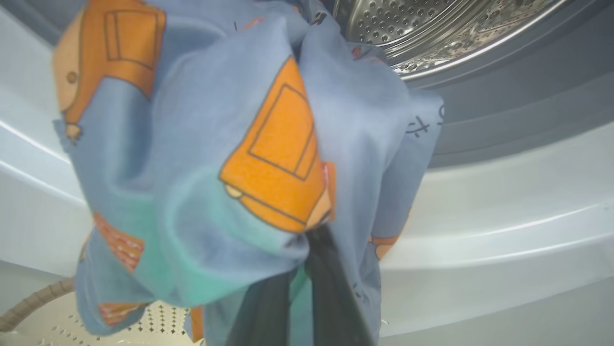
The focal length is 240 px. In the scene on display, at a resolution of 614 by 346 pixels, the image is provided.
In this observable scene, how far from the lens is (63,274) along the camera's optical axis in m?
0.199

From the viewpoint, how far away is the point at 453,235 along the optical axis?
0.151 meters

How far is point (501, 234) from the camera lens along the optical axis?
14.3 cm

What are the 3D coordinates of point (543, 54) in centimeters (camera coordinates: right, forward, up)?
(10.7, 9.9, 5.2)

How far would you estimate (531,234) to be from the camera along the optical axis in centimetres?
13.8

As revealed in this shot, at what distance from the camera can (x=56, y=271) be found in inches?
7.70

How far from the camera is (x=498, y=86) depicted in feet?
0.351

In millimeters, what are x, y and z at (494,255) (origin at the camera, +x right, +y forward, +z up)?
(120, 146, -54)

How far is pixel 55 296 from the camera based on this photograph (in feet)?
0.562

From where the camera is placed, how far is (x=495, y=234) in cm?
14.4

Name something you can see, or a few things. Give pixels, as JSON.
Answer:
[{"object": "steel drum", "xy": [432, 29]}, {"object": "garment", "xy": [239, 144]}]

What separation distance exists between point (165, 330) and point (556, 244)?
37.4cm
